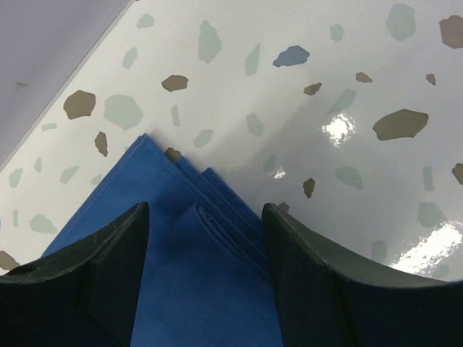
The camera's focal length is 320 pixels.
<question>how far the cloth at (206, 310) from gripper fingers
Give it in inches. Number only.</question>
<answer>2</answer>
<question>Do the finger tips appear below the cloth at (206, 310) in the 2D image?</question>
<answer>no</answer>
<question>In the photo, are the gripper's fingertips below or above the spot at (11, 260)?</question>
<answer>above</answer>
